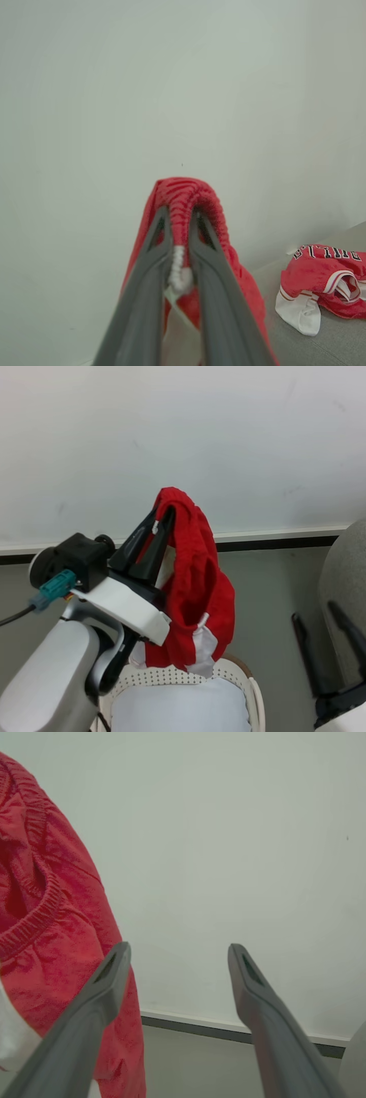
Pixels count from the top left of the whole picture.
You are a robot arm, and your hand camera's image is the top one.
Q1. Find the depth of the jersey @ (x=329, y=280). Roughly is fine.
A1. 47 cm

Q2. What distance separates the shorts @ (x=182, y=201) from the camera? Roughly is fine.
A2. 9 cm

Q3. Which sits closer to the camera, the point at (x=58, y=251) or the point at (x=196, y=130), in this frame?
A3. the point at (x=58, y=251)

